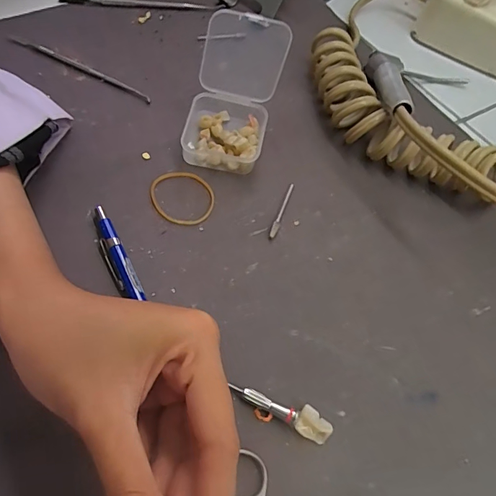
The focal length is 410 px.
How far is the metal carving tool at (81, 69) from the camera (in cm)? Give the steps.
Edges: (15, 38), (150, 100)
Actual size across the line of sight: about 12.4 cm
Size in pixels = sqrt((150 - 15)^2 + (100 - 38)^2) = 149 px
Depth = focal length * actual size / size in pixels = 410 * 12.4 / 149 = 34.1 cm
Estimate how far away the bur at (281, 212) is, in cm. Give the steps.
Edges: (291, 183), (270, 240)
Actual size across the line of sight: about 4.1 cm
Size in pixels = sqrt((291 - 270)^2 + (240 - 183)^2) = 61 px
Depth = focal length * actual size / size in pixels = 410 * 4.1 / 61 = 27.6 cm
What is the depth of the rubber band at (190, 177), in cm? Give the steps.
Edges: (150, 198), (214, 198)
Actual size across the line of sight: about 4.4 cm
Size in pixels = 214 - 150 = 64 px
Depth = focal length * actual size / size in pixels = 410 * 4.4 / 64 = 28.2 cm
